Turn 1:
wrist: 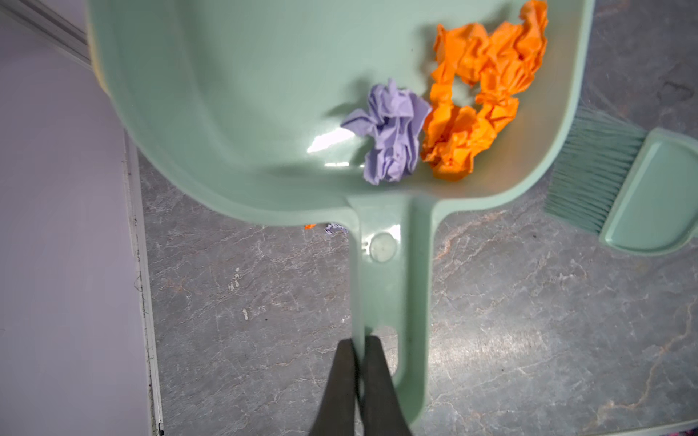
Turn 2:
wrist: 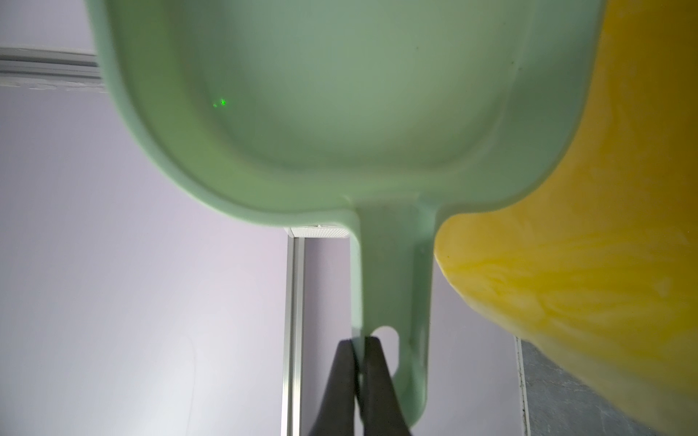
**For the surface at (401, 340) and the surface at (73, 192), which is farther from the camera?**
surface at (73, 192)

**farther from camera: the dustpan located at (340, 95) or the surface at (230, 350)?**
surface at (230, 350)

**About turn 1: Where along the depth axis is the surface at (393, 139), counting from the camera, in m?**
0.102

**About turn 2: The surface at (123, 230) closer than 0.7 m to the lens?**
Yes

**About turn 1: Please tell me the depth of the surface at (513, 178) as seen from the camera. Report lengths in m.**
0.091

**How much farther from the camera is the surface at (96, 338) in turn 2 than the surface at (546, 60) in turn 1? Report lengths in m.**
0.305

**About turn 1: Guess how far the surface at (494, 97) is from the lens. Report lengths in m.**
0.103

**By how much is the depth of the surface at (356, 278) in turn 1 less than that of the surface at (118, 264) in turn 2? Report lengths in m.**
0.339

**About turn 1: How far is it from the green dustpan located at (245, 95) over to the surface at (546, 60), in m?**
0.116

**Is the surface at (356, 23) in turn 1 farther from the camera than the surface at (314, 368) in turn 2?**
No

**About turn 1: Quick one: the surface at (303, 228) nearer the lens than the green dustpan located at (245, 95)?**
No

